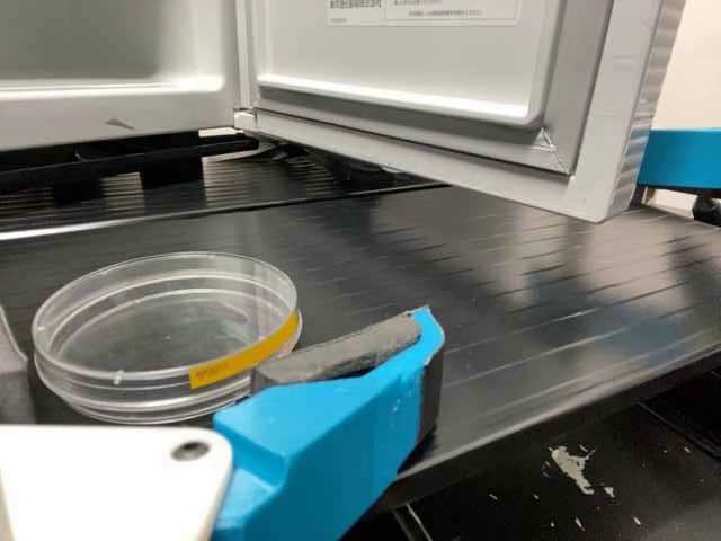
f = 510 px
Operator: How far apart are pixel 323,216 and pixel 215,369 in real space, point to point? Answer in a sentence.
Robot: I get 20.8 centimeters.
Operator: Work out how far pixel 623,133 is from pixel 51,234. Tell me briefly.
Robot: Estimated: 31.9 centimeters.
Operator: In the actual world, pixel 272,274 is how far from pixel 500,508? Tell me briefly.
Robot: About 21.8 centimeters apart.
